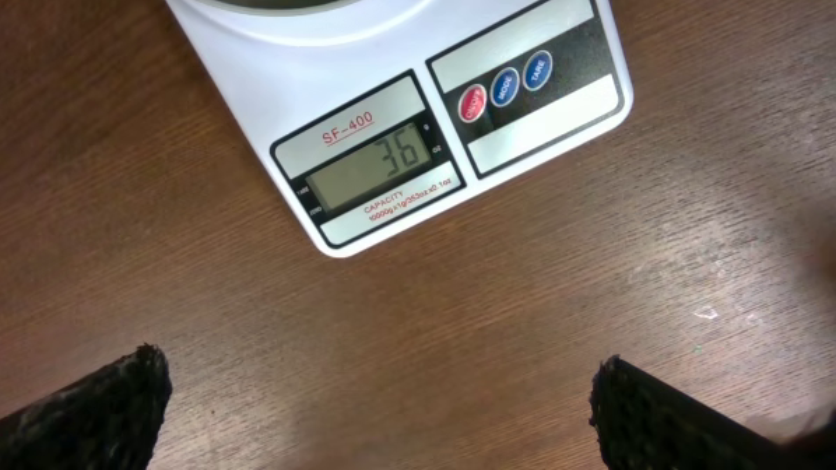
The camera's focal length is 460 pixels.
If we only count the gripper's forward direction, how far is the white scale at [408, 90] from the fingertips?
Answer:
Around 11.8 centimetres forward.
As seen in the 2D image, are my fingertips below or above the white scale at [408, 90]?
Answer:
In the 2D image, the fingertips are below the white scale at [408, 90].
